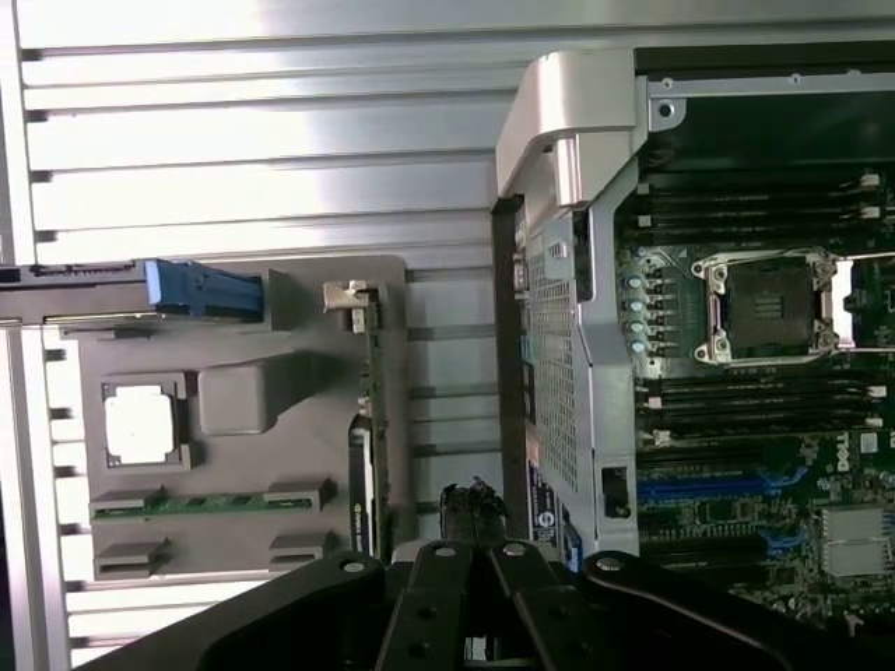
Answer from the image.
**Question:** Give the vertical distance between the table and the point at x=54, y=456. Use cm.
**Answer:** Its height is 0.0 cm.

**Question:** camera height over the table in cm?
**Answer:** It's 37.4 cm up.

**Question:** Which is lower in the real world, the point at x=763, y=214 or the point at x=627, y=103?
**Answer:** The point at x=763, y=214 is lower.

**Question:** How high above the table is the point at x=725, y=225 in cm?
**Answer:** Its height is 1.7 cm.

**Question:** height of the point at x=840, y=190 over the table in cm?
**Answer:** Its height is 1.9 cm.

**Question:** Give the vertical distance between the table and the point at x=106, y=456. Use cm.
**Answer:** It's 1.9 cm up.

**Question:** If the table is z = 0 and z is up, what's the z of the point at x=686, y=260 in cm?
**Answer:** It's 1.7 cm up.

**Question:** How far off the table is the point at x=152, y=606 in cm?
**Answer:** It's 0.0 cm up.

